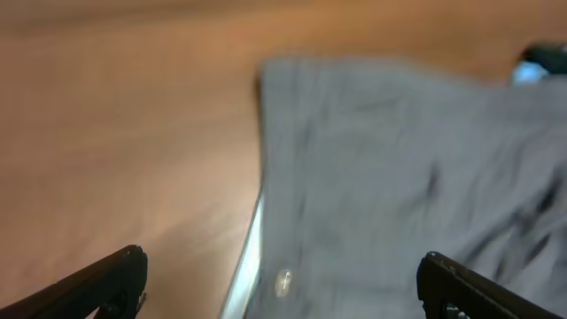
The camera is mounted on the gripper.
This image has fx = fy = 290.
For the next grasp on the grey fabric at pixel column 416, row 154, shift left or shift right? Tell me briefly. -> Right, no doubt.
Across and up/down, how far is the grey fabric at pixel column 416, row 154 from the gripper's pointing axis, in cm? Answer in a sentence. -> It's 17.4 cm right and 8.7 cm down in the gripper's frame.
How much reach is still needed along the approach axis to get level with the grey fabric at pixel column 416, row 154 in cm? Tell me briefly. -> Around 27.1 cm forward.
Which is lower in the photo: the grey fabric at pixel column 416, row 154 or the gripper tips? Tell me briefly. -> The gripper tips are lower in the photo.
